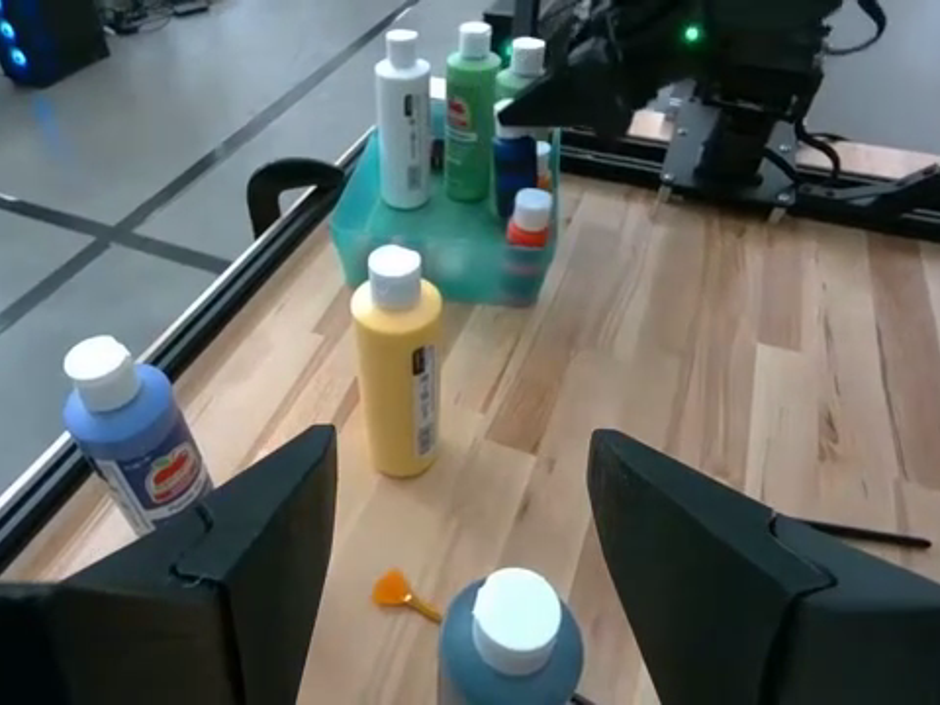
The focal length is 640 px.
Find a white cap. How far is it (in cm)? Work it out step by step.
Position in the image: (517, 610)
Opposite edges: (472, 621), (561, 621)
Size in the image = 561 - 472 = 89 px
Actual size ~ 2.7 cm
Depth = focal length * actual size / size in the image = 640 * 2.7 / 89 = 19.4 cm
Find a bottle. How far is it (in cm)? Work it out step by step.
Position in the image: (396, 302)
Opposite edges: (359, 361), (437, 361)
Size in the image = 437 - 359 = 78 px
Actual size ~ 4.3 cm
Depth = focal length * actual size / size in the image = 640 * 4.3 / 78 = 35.3 cm
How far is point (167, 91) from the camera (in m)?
2.93
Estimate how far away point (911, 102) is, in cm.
244.2
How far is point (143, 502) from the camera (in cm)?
31.7
